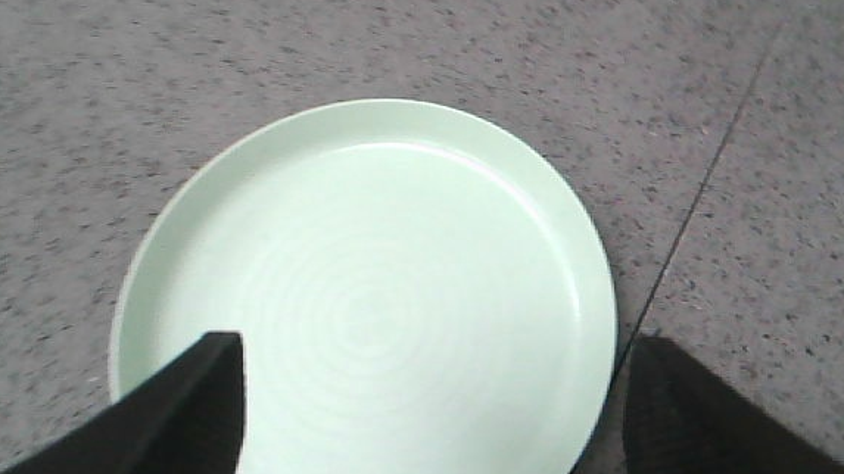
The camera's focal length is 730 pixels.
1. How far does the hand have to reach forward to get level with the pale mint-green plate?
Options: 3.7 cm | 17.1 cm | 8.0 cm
17.1 cm
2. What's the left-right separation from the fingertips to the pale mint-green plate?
left by 1.1 cm
